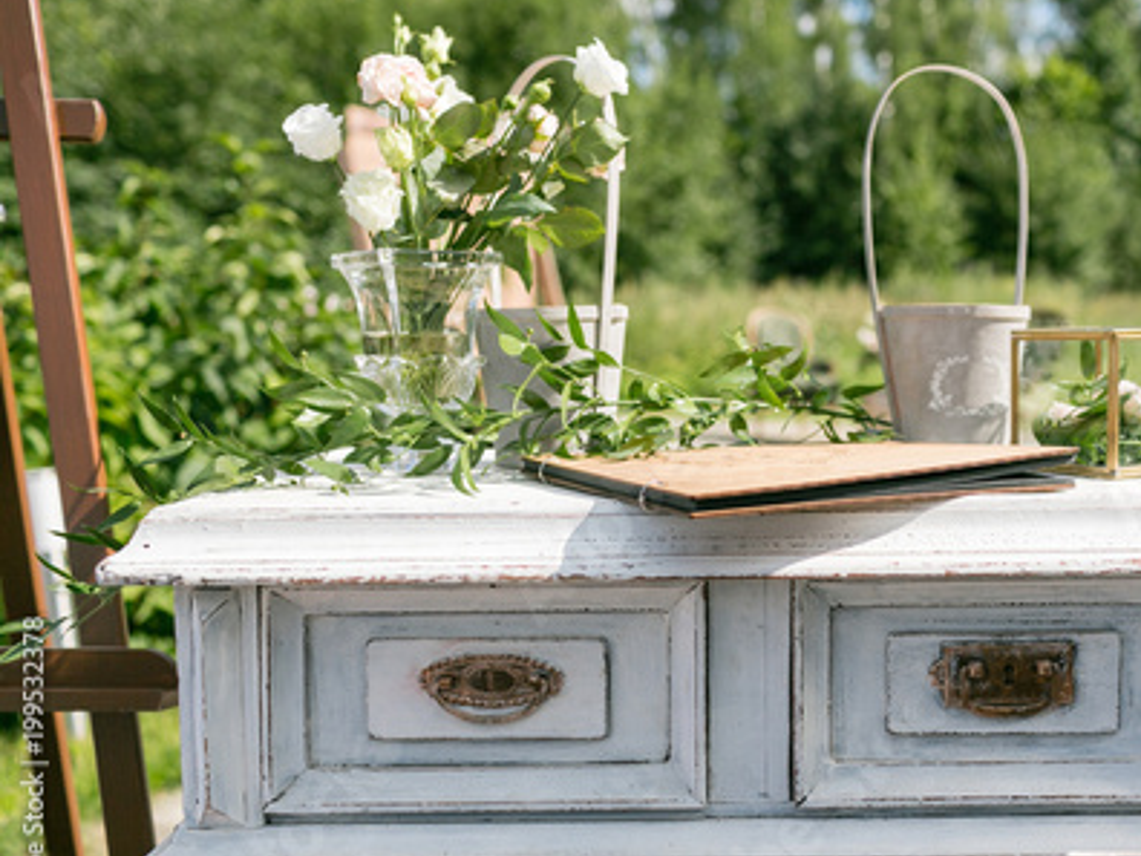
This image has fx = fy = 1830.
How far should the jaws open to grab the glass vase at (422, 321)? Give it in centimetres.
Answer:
11.1 centimetres.
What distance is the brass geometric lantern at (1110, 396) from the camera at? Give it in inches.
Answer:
51.6 inches.
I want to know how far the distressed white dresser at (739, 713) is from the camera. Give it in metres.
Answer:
1.257 metres.
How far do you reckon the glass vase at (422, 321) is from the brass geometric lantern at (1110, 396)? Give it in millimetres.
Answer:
503 millimetres.
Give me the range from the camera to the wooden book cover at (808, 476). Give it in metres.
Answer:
1.171 metres.
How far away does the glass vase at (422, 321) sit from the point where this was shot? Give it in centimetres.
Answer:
134.5 centimetres.
